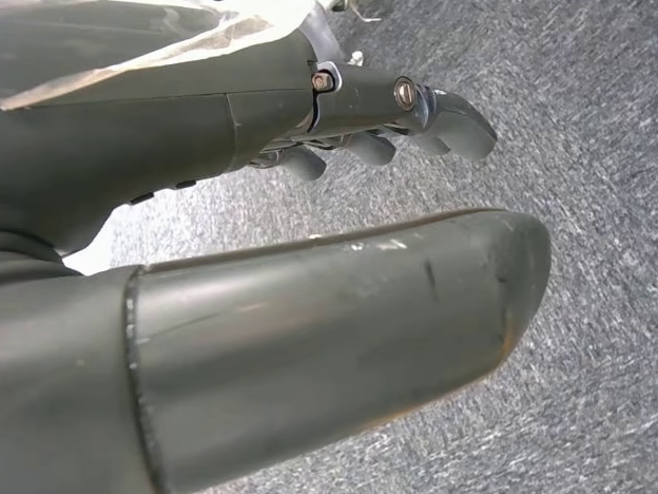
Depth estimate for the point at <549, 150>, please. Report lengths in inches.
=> ~23.6 inches
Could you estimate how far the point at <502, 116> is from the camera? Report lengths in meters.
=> ~0.660 meters
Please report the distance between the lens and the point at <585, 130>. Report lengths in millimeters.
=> ~570 millimeters
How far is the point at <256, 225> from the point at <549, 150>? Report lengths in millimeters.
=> ~635 millimeters
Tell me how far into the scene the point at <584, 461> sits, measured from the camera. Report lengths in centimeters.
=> ~49.2 centimeters
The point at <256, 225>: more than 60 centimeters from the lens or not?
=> yep
